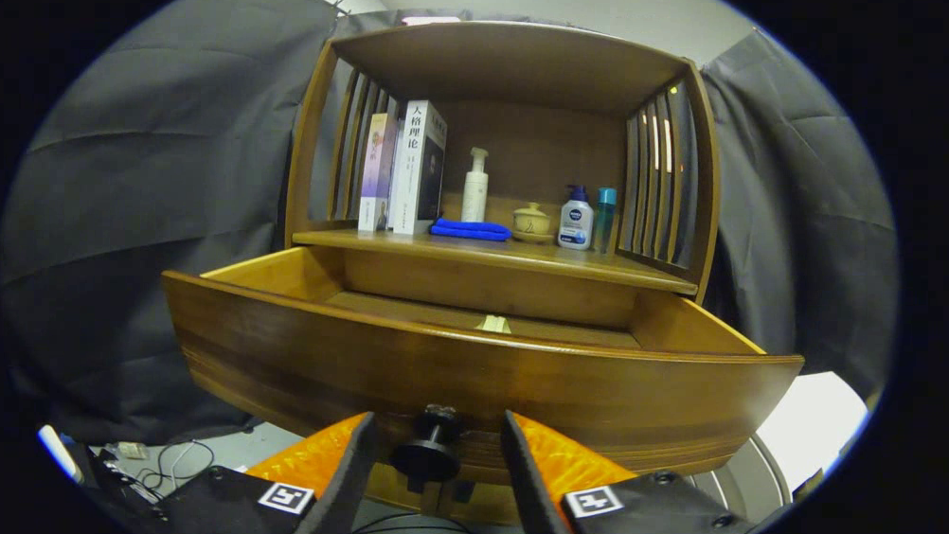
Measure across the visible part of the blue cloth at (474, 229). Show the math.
Physical size ~ 13.2 cm
Edge pixels: (432, 225), (509, 233)
Apparent size = sqrt((509 - 432)**2 + (233 - 225)**2) = 77 px
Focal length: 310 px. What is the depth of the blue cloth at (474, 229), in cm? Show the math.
Distance from the camera = focal length * physical size / apparent size = 310 * 13.2 / 77 = 53.1 cm
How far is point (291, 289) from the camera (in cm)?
37.6
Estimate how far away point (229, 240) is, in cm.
73.9
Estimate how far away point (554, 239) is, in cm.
60.5
